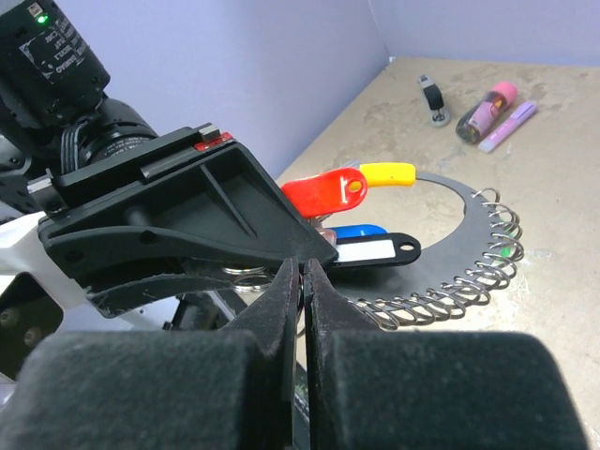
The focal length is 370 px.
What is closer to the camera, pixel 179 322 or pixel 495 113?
pixel 179 322

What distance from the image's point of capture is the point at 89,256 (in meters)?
0.158

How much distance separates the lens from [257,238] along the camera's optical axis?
162 millimetres

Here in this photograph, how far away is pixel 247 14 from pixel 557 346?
0.760 m

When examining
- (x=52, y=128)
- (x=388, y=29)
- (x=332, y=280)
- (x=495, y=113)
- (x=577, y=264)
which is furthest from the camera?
(x=388, y=29)

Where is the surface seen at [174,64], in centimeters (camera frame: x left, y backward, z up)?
(24.6, -68.4, 31.1)

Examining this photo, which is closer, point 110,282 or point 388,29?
point 110,282

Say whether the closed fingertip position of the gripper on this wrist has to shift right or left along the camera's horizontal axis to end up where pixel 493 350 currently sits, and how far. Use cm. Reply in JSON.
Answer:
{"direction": "right", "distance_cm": 1.8}

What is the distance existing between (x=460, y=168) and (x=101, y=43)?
642 mm

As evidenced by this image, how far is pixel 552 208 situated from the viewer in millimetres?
512

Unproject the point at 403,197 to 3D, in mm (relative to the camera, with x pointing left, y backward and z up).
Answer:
(-174, -657, 59)

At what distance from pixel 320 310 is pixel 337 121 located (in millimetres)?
862

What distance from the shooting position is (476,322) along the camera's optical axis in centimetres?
47.2

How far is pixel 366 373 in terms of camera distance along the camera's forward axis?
0.106 ft

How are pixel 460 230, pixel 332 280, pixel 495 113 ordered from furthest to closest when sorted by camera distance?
pixel 495 113 → pixel 460 230 → pixel 332 280

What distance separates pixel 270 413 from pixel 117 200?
13.8 centimetres

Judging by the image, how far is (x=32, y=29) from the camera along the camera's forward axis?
0.574ft

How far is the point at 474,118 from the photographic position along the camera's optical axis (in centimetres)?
62.4

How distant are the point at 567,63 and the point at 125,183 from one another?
789 mm

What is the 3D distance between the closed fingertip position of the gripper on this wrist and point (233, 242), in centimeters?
3.5

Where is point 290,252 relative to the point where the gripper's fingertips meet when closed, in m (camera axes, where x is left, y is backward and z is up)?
(0.006, -0.006, 0.006)

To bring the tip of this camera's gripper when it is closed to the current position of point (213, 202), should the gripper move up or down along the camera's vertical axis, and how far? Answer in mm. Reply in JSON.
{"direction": "up", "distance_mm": 29}

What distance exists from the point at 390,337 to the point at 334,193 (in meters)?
0.142

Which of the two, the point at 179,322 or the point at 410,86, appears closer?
the point at 179,322

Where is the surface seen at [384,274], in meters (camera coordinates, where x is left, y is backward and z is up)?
(-0.035, -0.164, -0.020)

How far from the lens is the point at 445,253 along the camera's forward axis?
0.174 m

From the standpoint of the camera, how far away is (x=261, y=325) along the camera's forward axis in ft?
0.273
